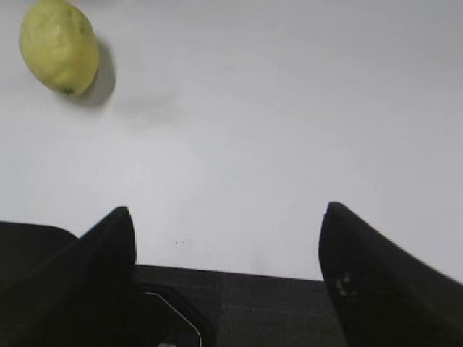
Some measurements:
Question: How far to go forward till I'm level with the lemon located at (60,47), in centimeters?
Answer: 22.9 cm in the pointing direction.

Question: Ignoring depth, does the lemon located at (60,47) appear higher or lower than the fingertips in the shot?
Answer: In the shot, the lemon located at (60,47) appears higher than the fingertips.

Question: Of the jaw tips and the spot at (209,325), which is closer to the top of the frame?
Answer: The jaw tips are closer to the top edge than the spot at (209,325).

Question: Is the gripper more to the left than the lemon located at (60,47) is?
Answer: no

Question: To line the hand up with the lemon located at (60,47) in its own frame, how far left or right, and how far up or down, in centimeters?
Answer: Move the gripper 14.3 cm left and 3.4 cm up.

